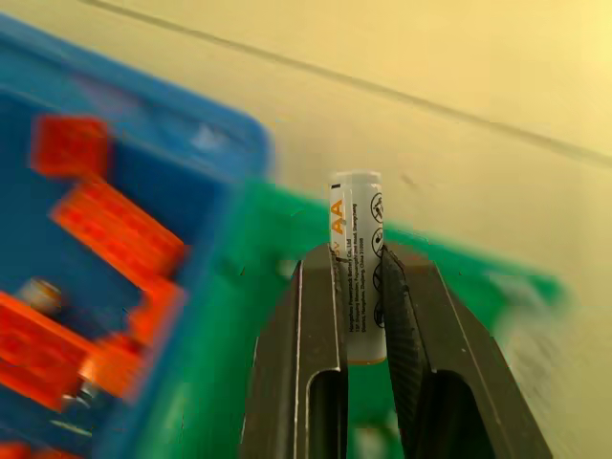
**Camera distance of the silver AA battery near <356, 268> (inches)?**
3.5

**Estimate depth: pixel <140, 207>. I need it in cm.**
17.9

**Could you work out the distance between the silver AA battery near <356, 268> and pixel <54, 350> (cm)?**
13.9

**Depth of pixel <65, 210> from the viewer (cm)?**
17.2

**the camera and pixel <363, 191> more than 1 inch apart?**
yep

